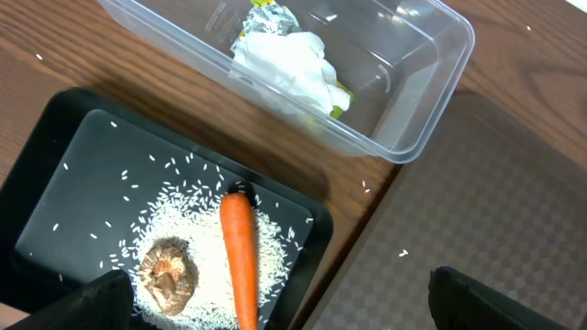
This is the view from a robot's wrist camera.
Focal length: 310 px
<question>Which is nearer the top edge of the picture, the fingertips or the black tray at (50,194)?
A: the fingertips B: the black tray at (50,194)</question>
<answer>B</answer>
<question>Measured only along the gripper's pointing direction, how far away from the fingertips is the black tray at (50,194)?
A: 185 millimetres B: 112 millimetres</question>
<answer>A</answer>
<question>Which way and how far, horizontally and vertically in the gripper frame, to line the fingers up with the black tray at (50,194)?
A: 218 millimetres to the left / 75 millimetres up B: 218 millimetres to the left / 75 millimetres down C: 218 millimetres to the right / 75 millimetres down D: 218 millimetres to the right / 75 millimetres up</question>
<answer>B</answer>
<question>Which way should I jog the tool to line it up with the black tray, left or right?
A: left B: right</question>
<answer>A</answer>
